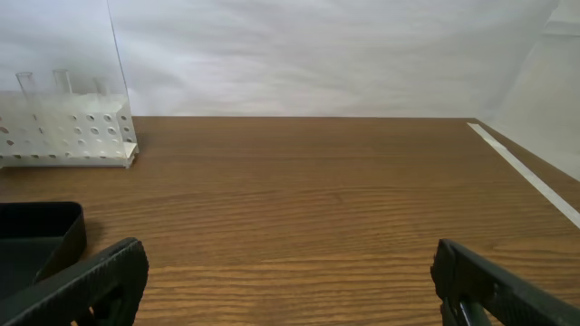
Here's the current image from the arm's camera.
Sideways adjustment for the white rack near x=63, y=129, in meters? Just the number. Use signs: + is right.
-0.324
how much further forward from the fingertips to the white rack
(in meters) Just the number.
0.270
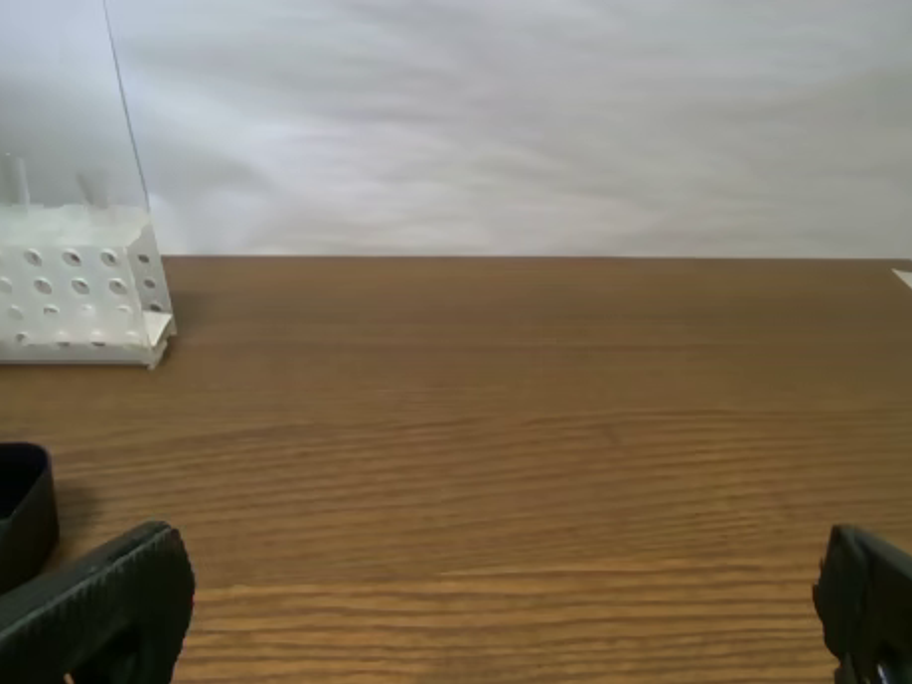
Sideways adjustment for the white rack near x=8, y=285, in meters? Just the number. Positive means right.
-0.324
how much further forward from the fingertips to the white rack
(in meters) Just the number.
0.270
